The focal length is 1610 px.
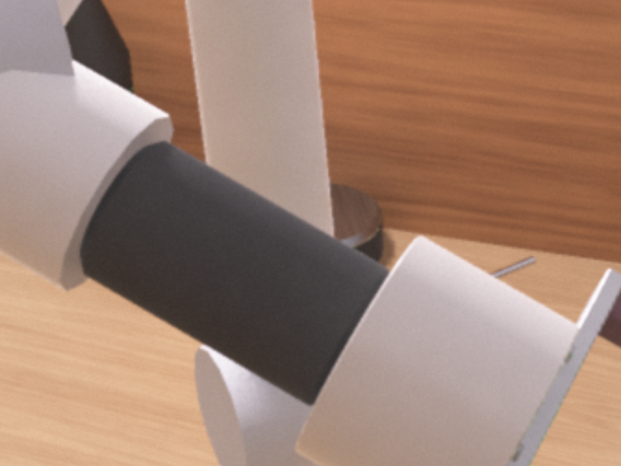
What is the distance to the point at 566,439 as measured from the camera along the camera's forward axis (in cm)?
92.7

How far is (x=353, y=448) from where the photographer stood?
41.9 centimetres

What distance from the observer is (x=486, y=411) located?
40.7 centimetres

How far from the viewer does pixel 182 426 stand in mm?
956

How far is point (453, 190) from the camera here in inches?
42.91

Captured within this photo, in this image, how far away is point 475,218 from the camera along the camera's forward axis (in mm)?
1096

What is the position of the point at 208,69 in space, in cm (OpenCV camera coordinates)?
(-4.5, -7.3, 72.7)

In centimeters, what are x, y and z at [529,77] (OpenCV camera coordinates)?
(14.0, -10.0, 102.5)

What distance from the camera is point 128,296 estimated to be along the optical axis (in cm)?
44.5

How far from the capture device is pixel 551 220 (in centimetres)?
107.6

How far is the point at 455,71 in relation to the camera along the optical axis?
1.041 meters
